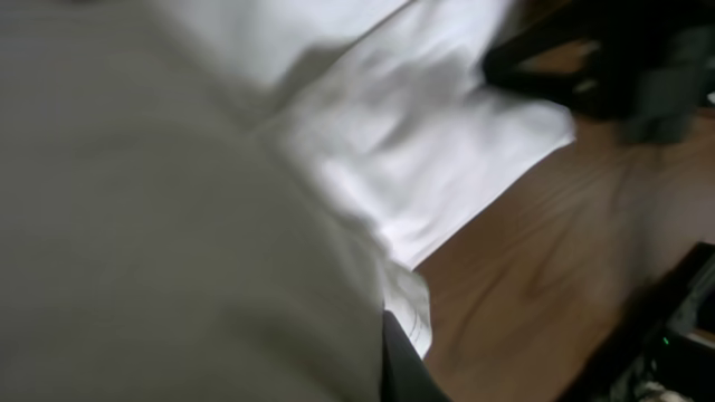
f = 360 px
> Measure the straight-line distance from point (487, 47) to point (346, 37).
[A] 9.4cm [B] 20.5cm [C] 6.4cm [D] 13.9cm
[A]
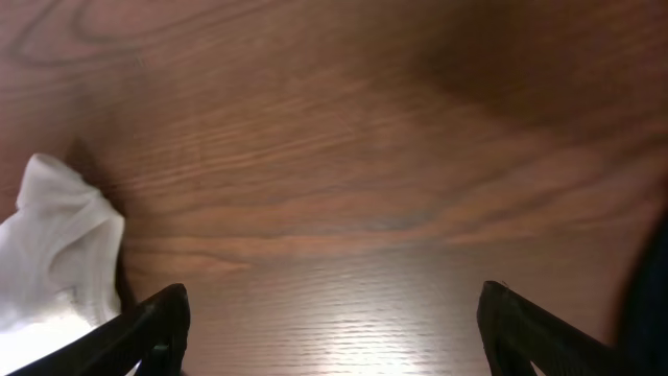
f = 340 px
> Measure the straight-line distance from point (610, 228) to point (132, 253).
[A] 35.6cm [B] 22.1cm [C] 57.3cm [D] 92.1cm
[A]
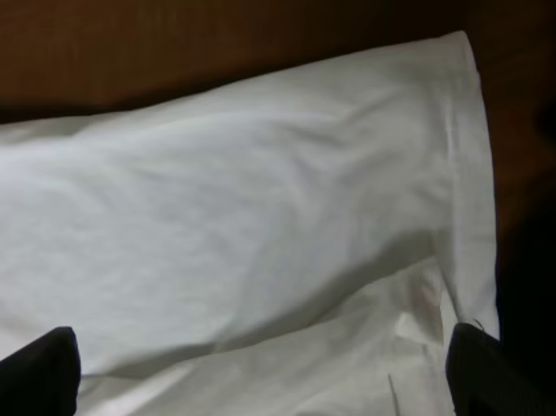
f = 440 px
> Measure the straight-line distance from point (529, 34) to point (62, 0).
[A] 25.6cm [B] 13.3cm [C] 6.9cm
[A]
